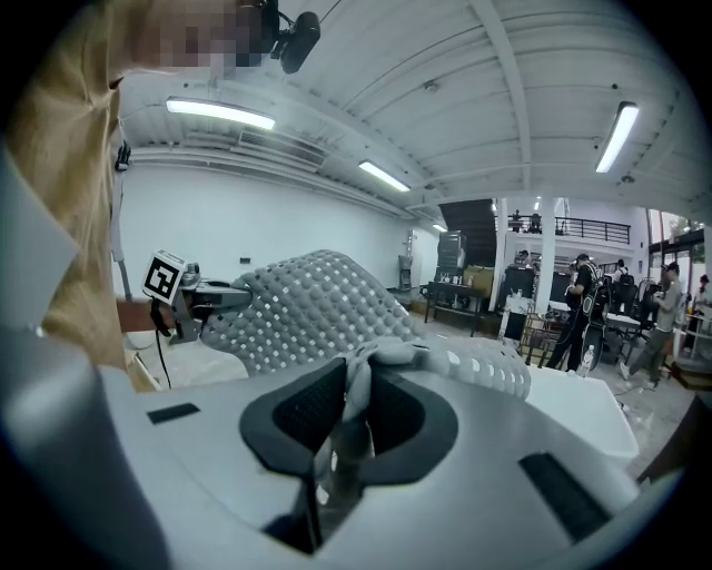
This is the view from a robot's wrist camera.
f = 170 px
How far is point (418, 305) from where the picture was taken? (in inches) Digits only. 140.4
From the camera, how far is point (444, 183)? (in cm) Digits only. 275.7
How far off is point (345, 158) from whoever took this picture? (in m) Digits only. 2.256
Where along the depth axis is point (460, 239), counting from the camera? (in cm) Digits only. 317.2
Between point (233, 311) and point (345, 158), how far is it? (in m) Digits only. 2.762
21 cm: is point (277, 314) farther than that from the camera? yes
